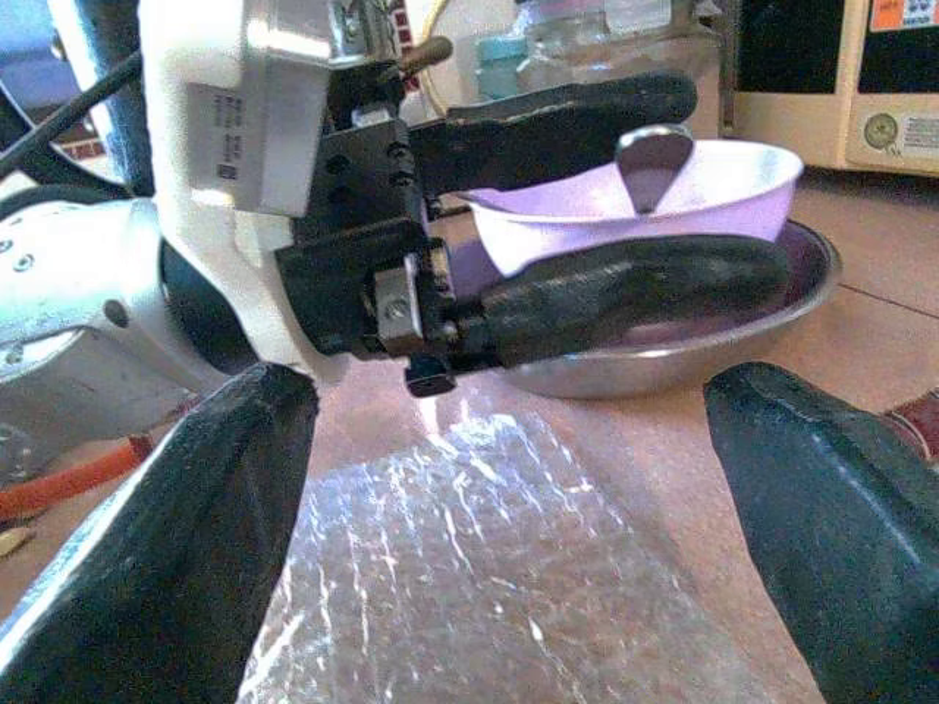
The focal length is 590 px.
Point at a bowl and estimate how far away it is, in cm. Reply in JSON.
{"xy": [735, 206], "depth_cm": 20.8}
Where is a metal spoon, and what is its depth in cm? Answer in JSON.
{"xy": [653, 154], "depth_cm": 17.5}
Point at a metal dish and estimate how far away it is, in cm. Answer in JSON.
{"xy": [660, 358], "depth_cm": 19.6}
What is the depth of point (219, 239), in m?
0.113
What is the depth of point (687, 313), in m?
0.129
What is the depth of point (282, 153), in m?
0.100
